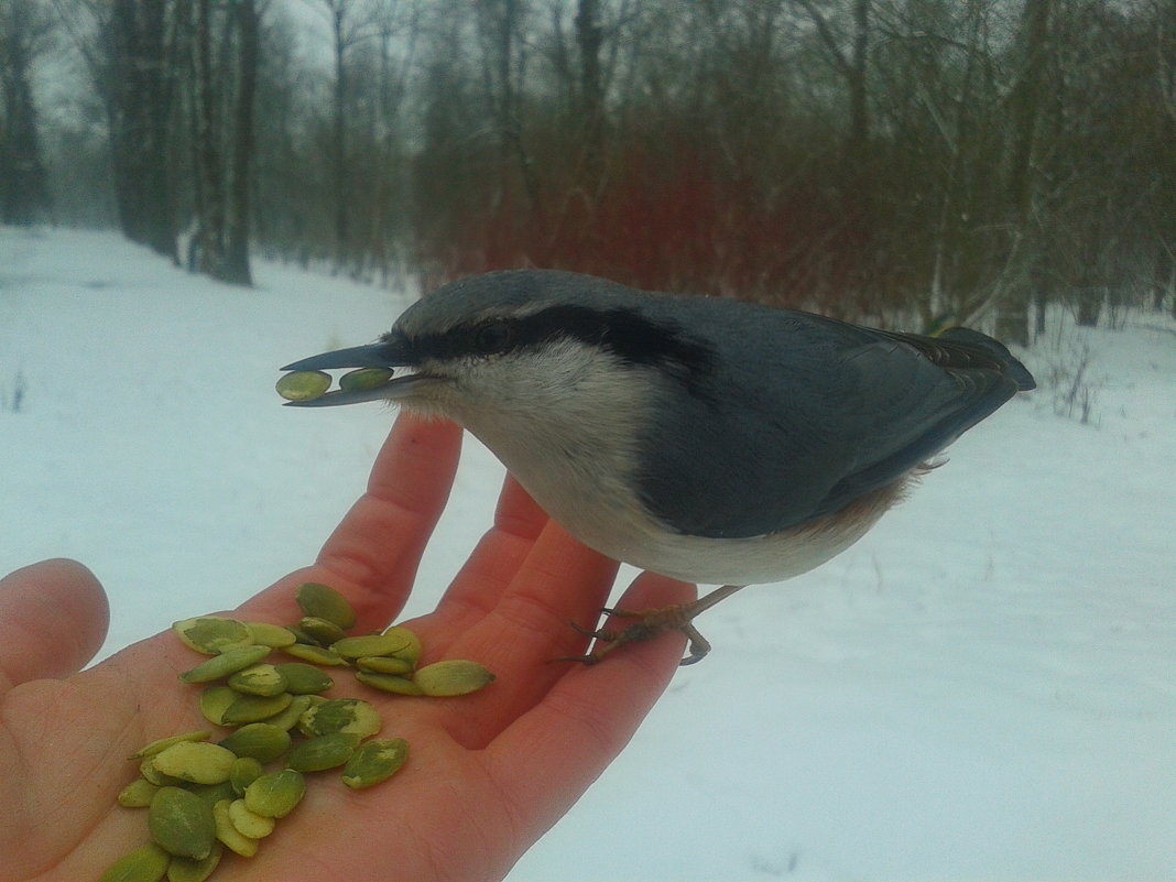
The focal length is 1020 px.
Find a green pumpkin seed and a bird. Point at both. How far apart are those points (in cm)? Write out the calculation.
Green pumpkin seed: pixel (226, 663), depth ≈ 17.9 cm
Bird: pixel (682, 422), depth ≈ 16.6 cm
Difference across the image ≈ 8.9 cm
Depth difference = 17.9 - 16.6 = 1.3 cm
Distance = √(difference across the image² + depth difference²) = √(8.9² + 1.3²) = 9.0 cm
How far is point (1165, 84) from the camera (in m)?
0.214
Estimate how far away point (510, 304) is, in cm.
16.1
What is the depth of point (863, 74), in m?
0.251
